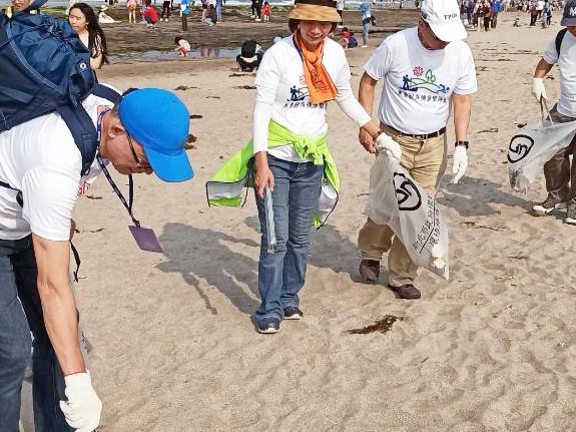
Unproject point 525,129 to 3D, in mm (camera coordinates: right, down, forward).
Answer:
(2338, -850, 6556)

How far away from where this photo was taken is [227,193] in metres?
4.38

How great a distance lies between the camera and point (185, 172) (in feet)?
8.01

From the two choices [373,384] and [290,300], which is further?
[290,300]

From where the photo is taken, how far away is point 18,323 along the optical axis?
106 inches

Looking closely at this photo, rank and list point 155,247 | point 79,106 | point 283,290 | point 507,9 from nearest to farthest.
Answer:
point 79,106 → point 155,247 → point 283,290 → point 507,9

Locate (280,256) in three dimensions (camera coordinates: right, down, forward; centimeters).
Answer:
(-5, 26, 435)

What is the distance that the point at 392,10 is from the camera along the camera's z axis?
207 ft

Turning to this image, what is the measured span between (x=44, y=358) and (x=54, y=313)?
939 mm

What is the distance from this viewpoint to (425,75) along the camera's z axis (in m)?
4.59

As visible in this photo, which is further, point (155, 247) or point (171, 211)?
point (171, 211)

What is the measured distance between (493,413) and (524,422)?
162 millimetres

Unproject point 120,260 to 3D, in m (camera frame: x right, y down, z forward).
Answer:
(-1.48, 0.39, 5.90)

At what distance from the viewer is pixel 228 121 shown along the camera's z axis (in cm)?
1135

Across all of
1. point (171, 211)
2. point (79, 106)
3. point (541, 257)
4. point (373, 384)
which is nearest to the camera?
point (79, 106)

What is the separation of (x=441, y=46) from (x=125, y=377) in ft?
9.73

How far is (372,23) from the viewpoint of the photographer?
39570 millimetres

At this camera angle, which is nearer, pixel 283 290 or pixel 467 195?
pixel 283 290

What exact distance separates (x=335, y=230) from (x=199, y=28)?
26213 mm

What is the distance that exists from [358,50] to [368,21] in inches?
131

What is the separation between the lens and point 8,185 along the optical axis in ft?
7.74

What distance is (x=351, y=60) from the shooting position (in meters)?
21.3

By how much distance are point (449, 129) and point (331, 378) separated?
26.2 feet
